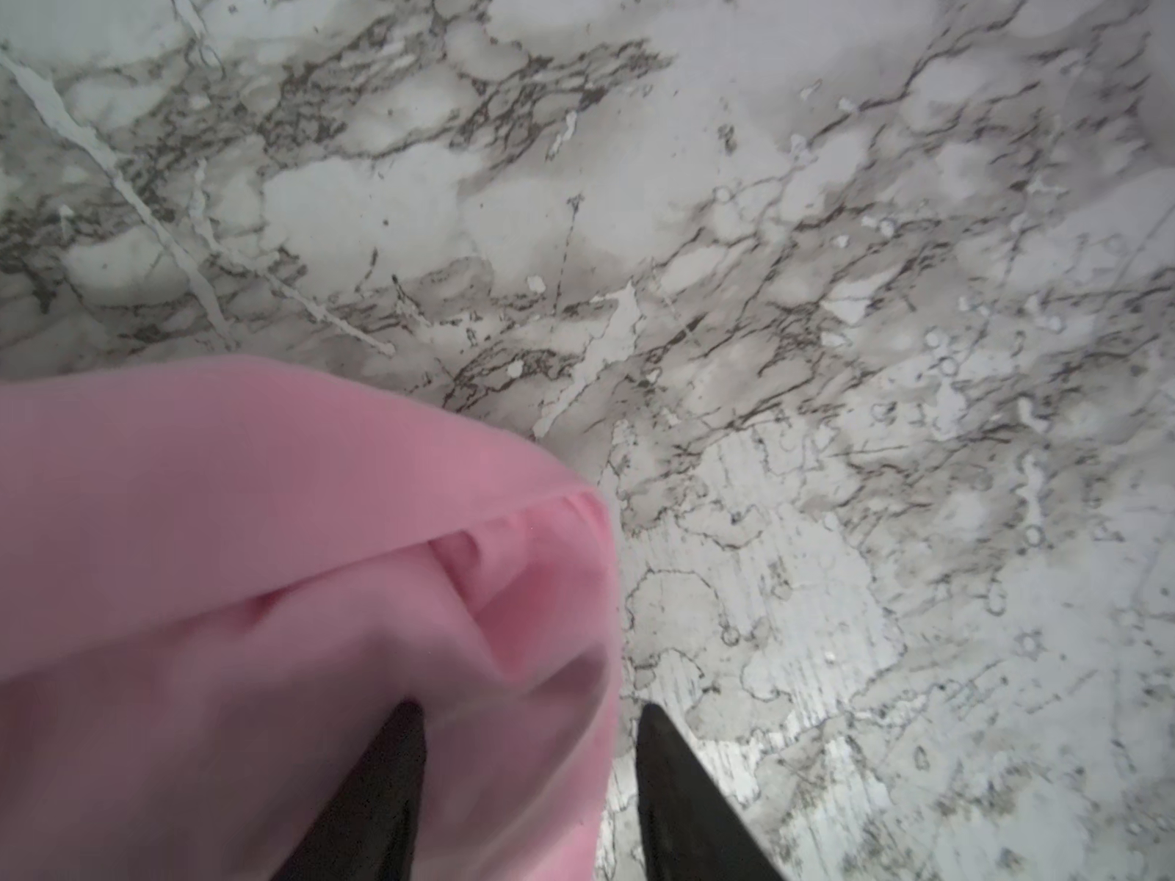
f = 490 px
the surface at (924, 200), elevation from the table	0.00 meters
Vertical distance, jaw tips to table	0.03 meters
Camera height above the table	0.13 meters
